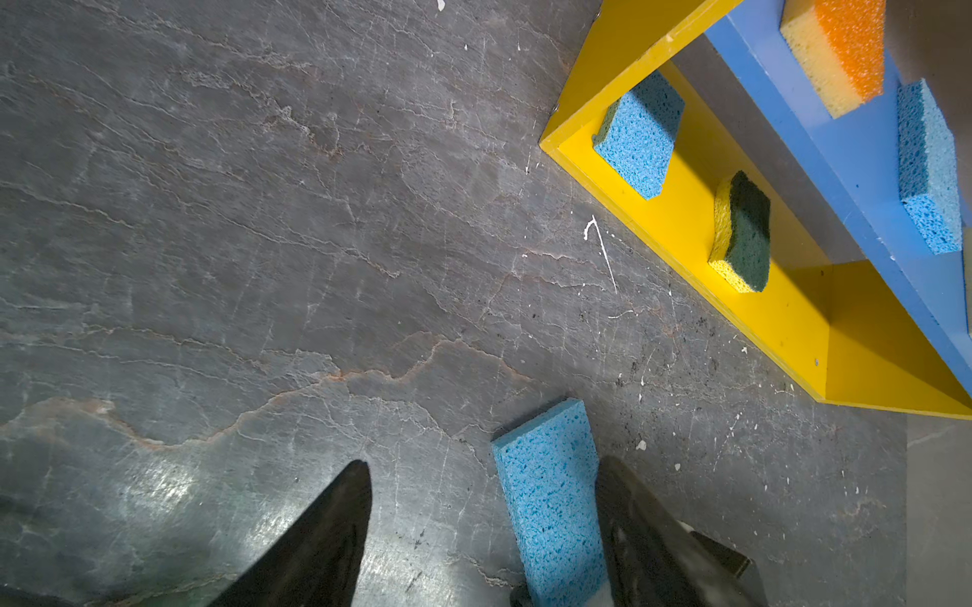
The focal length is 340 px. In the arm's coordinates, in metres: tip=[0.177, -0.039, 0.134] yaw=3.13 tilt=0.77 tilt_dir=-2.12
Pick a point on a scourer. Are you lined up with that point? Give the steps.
Scourer: pixel (740, 247)
Where the gripper would land if lowered straight down: (386, 414)
Gap right in the image ≈ 0.346 m
Gap up in the image ≈ 0.134 m
Image right, in the arm's axes = (cos(yaw), sin(yaw)) = (cos(3.13), sin(3.13)) = (-1.000, 0.012)
Image up, in the arm's axes = (-sin(yaw), cos(yaw)) = (-0.012, -1.000)
Move = gap right × image right + gap up × image up = 0.346 × (-1.000, 0.012) + 0.134 × (-0.012, -1.000) = (-0.348, -0.130) m
Target = tip + move = (0.177, -0.039) + (-0.348, -0.130) = (-0.171, -0.169) m
Distance to move = √((-0.348)² + (-0.130)²) = 0.371 m
Lined up (within 0.02 m)? 0.371 ≥ 0.02, so no
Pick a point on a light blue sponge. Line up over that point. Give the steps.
Light blue sponge: pixel (639, 127)
Where the gripper would land if lowered straight down: (386, 414)
Gap right in the image ≈ 0.211 m
Gap up in the image ≈ 0.225 m
Image right, in the arm's axes = (cos(yaw), sin(yaw)) = (cos(3.13), sin(3.13)) = (-1.000, 0.012)
Image up, in the arm's axes = (-sin(yaw), cos(yaw)) = (-0.012, -1.000)
Move = gap right × image right + gap up × image up = 0.211 × (-1.000, 0.012) + 0.225 × (-0.012, -1.000) = (-0.214, -0.222) m
Target = tip + move = (0.177, -0.039) + (-0.214, -0.222) = (-0.037, -0.261) m
Distance to move = √((-0.214)² + (-0.222)²) = 0.308 m
Lined up already (within 0.02 m)? 0.308 ≥ 0.02, so no
